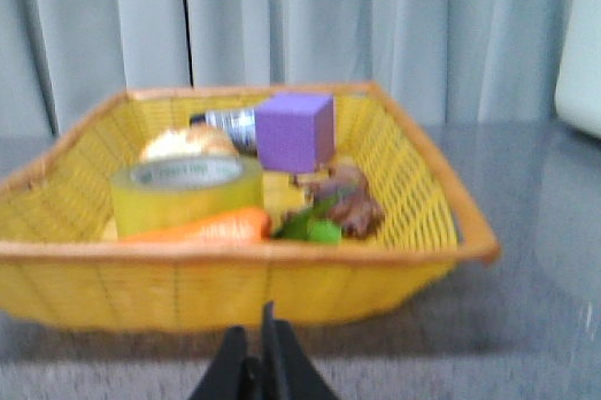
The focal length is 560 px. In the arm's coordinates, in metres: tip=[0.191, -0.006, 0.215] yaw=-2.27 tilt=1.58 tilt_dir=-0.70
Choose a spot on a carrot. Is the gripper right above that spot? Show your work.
Carrot: pixel (245, 225)
Spot straight below the gripper: below the picture
Error right in the picture ~ -0.010 m
Error up in the picture ~ 0.217 m
Picture right, in the arm's axes = (cos(yaw), sin(yaw)) = (cos(-2.27), sin(-2.27)) = (-0.644, -0.765)
Picture up, in the arm's axes = (-sin(yaw), cos(yaw)) = (0.765, -0.644)
Move = error right * picture right + error up * picture up = -0.010 * (-0.644, -0.765) + 0.217 * (0.765, -0.644) = (0.172, -0.132) m
Target = tip + move = (0.191, -0.006) + (0.172, -0.132) = (0.363, -0.138) m
Length of the move = sqrt(0.172**2 + (-0.132)**2) = 0.217 m
Lined up (within 0.02 m)? 0.217 >= 0.02, so no
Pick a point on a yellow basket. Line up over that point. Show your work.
Yellow basket: pixel (74, 290)
Spot straight below the gripper: below the picture
Error right in the picture ~ -0.100 m
Error up in the picture ~ 0.165 m
Picture right, in the arm's axes = (cos(yaw), sin(yaw)) = (cos(-2.27), sin(-2.27)) = (-0.644, -0.765)
Picture up, in the arm's axes = (-sin(yaw), cos(yaw)) = (0.765, -0.644)
Move = error right * picture right + error up * picture up = -0.100 * (-0.644, -0.765) + 0.165 * (0.765, -0.644) = (0.191, -0.030) m
Target = tip + move = (0.191, -0.006) + (0.191, -0.030) = (0.382, -0.036) m
Length of the move = sqrt(0.191**2 + (-0.030)**2) = 0.193 m
Lined up before moving (within 0.02 m)? 0.193 >= 0.02, so no
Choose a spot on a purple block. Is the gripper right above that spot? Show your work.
Purple block: pixel (293, 123)
Spot straight below the gripper: below the picture
Error right in the picture ~ 0.034 m
Error up in the picture ~ 0.417 m
Picture right, in the arm's axes = (cos(yaw), sin(yaw)) = (cos(-2.27), sin(-2.27)) = (-0.644, -0.765)
Picture up, in the arm's axes = (-sin(yaw), cos(yaw)) = (0.765, -0.644)
Move = error right * picture right + error up * picture up = 0.034 * (-0.644, -0.765) + 0.417 * (0.765, -0.644) = (0.297, -0.295) m
Target = tip + move = (0.191, -0.006) + (0.297, -0.295) = (0.488, -0.301) m
Length of the move = sqrt(0.297**2 + (-0.295)**2) = 0.419 m
Lined up (within 0.02 m)? 0.419 >= 0.02, so no
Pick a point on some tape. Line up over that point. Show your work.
Tape: pixel (176, 191)
Spot straight below the gripper: below the picture
Error right in the picture ~ -0.054 m
Error up in the picture ~ 0.250 m
Picture right, in the arm's axes = (cos(yaw), sin(yaw)) = (cos(-2.27), sin(-2.27)) = (-0.644, -0.765)
Picture up, in the arm's axes = (-sin(yaw), cos(yaw)) = (0.765, -0.644)
Move = error right * picture right + error up * picture up = -0.054 * (-0.644, -0.765) + 0.250 * (0.765, -0.644) = (0.226, -0.120) m
Target = tip + move = (0.191, -0.006) + (0.226, -0.120) = (0.417, -0.126) m
Length of the move = sqrt(0.226**2 + (-0.120)**2) = 0.256 m
Lined up before moving (within 0.02 m)? 0.256 >= 0.02, so no
